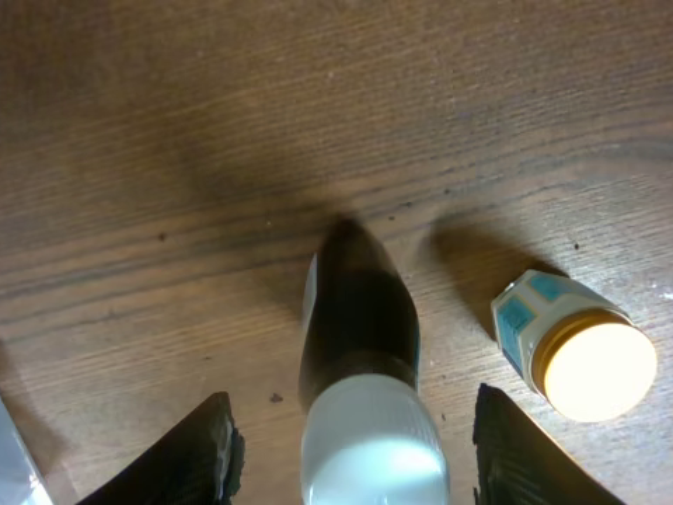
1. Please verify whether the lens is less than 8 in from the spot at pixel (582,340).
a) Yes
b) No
a)
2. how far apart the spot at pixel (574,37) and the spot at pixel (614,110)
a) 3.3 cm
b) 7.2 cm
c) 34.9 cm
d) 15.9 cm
a)
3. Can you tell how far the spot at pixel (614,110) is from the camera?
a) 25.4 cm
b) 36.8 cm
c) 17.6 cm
c)
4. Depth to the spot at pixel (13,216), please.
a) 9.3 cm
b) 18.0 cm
b)
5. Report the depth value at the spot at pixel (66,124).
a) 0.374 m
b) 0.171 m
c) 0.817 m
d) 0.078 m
b)
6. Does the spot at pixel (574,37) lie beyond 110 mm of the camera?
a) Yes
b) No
a)
